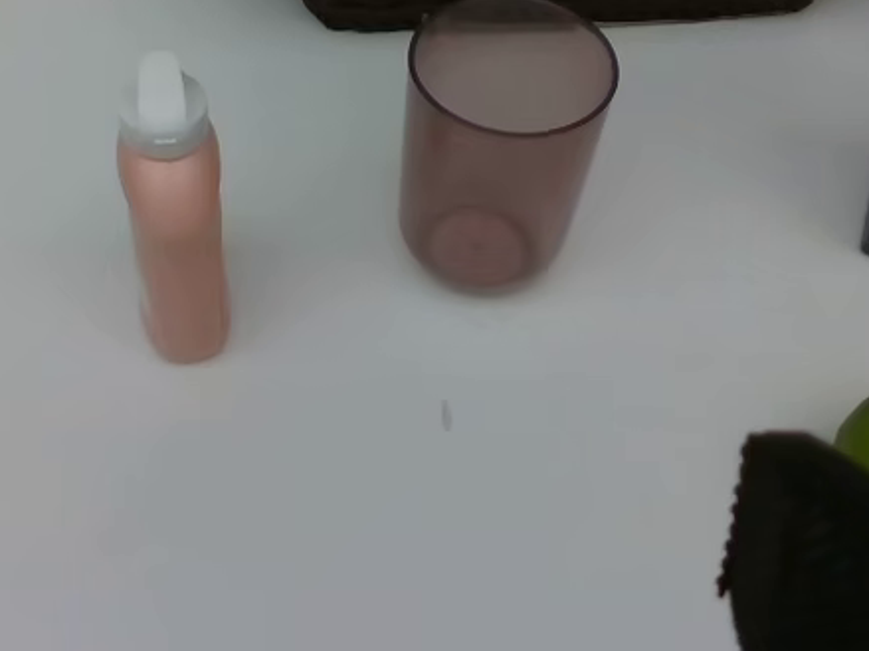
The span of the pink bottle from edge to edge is 3 cm.
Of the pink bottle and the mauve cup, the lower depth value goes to the pink bottle.
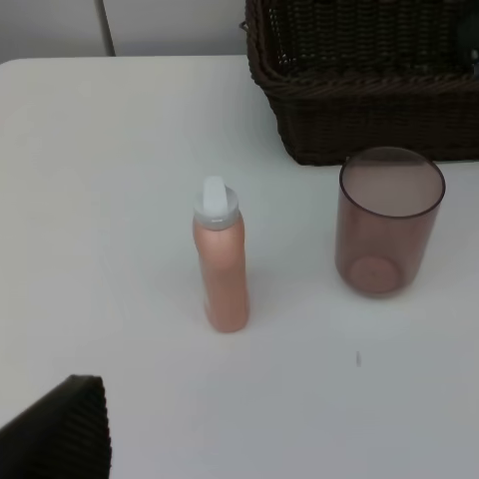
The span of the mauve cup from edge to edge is 6 cm.
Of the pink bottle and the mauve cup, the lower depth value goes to the pink bottle.
